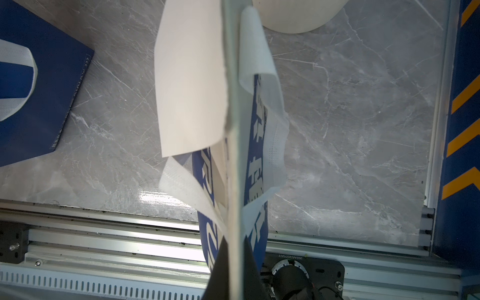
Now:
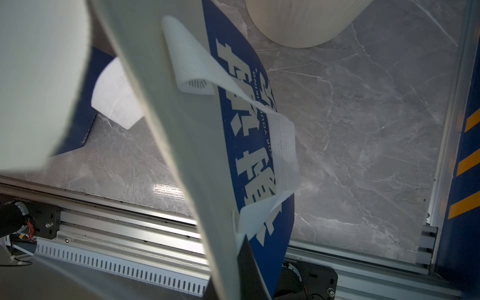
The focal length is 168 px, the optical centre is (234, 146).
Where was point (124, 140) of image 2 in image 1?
[104, 141]
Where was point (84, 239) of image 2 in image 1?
[60, 259]
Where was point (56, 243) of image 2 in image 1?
[25, 267]
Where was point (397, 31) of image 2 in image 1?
[387, 15]
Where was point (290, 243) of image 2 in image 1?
[293, 239]
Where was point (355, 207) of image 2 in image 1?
[357, 195]
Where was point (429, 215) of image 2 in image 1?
[426, 197]
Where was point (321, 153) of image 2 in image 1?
[321, 141]
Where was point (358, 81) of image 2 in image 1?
[353, 66]
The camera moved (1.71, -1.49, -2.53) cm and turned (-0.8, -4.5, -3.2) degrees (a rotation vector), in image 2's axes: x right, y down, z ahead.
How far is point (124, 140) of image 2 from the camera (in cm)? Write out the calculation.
In image 1: (104, 141)
Lens distortion: small
Without the rotation = (104, 141) rotated by (0.8, 4.5, 3.2) degrees = (124, 132)
Disparity in y = 132 - 140 = -8 px, too small to triangulate
Depth by eye ~ 36.7 cm
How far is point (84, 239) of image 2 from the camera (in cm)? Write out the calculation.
In image 1: (60, 259)
Lens distortion: small, but non-square pixels can throw off triangulation
Depth by eye ~ 38.7 cm
